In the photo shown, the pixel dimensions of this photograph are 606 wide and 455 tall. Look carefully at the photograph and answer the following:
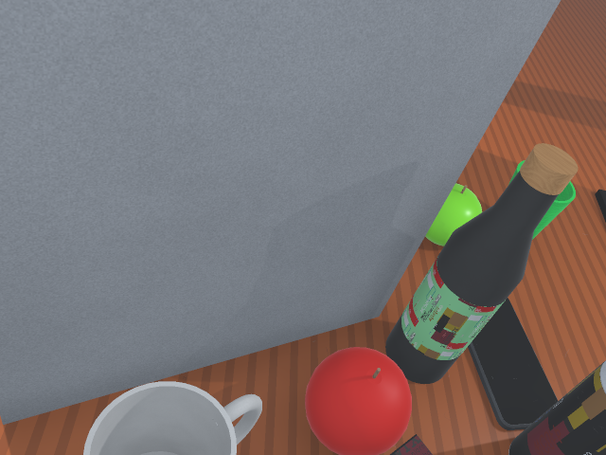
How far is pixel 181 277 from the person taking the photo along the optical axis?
1.126 ft

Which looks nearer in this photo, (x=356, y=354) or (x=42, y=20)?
(x=42, y=20)

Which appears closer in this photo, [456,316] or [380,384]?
[380,384]

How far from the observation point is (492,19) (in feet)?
0.95

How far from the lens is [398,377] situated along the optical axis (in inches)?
15.50

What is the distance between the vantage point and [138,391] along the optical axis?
317mm

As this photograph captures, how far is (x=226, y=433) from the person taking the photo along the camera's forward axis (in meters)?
0.32

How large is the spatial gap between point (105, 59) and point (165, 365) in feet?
0.84

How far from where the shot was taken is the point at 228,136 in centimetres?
27.6

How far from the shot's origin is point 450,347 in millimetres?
435

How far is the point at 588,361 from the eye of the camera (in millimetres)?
540

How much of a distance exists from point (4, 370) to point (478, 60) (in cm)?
32.8

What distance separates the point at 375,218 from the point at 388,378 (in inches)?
4.45

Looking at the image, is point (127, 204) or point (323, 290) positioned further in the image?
point (323, 290)

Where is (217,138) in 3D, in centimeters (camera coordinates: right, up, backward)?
(-4.1, 4.3, -27.3)

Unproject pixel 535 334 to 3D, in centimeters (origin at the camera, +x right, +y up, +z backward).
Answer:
(23.5, -10.8, -54.9)

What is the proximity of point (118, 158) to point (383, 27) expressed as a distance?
13.8 cm
